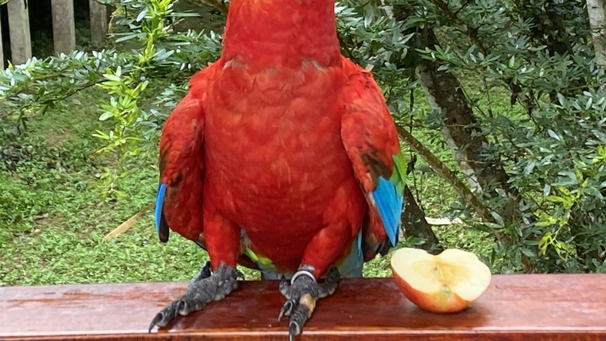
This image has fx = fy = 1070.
What's the span of the apple slice along its longest direction in centimeters? Reply in plain English.
Estimated 6.8 cm.
Depth to the apple slice, please. Report lengths in centimeters. Reply in plain English.
Looks like 74.6 cm.
